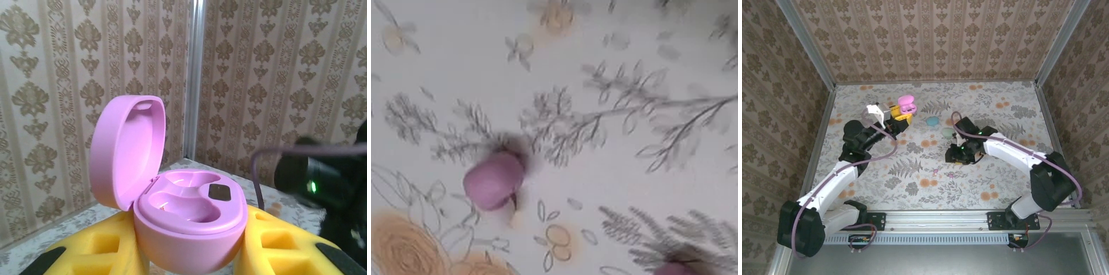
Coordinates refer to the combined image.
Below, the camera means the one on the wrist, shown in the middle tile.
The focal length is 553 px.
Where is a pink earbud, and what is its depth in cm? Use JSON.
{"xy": [492, 179], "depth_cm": 17.5}
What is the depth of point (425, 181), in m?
0.206
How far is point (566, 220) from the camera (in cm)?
18.3
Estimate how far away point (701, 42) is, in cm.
14.3
